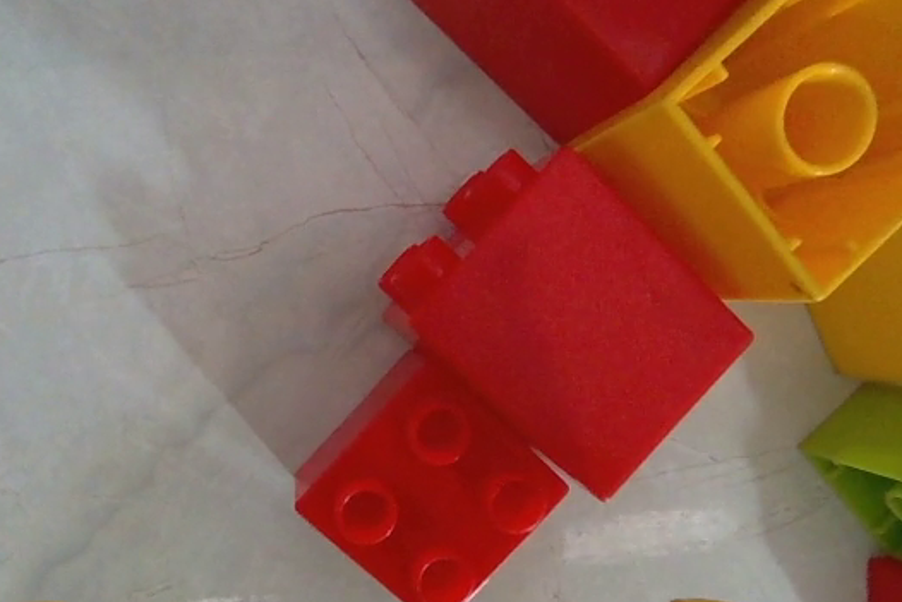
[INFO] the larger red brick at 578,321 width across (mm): 31
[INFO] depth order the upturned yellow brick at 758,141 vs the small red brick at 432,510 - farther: small red brick
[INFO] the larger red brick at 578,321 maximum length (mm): 44
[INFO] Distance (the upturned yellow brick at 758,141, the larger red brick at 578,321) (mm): 30
